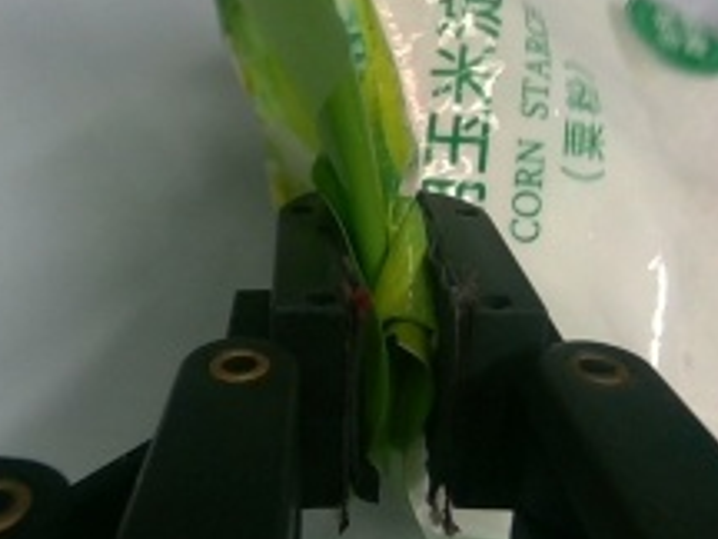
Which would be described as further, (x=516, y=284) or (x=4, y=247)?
(x=4, y=247)

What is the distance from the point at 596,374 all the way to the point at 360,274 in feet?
0.097

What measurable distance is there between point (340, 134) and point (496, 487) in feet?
0.149

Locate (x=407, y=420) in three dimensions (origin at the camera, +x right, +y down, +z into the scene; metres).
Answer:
(0.006, 0.018, 0.090)

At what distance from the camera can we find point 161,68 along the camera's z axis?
18.6cm

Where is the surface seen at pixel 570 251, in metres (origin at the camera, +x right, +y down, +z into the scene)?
(0.030, -0.003, 0.104)

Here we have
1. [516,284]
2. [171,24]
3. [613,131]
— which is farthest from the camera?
[171,24]

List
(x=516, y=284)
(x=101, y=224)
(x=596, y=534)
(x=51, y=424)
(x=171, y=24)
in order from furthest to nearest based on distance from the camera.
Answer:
(x=171, y=24)
(x=101, y=224)
(x=51, y=424)
(x=516, y=284)
(x=596, y=534)

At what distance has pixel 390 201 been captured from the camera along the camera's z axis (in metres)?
0.091

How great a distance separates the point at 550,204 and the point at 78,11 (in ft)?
0.483

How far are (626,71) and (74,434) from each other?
0.124 meters

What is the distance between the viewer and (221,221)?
168 millimetres

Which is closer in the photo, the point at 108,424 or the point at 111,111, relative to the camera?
the point at 108,424

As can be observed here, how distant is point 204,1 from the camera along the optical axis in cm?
19.9

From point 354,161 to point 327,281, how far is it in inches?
0.63

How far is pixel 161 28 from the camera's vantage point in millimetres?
191

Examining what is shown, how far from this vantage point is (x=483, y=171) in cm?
10.5

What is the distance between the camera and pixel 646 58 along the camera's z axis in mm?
137

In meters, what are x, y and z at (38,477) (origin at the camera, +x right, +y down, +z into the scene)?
(-0.028, 0.018, 0.061)

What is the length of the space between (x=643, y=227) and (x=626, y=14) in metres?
0.059

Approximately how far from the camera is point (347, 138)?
0.293 ft

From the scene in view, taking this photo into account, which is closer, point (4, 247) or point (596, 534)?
point (596, 534)

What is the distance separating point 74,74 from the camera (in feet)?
0.588
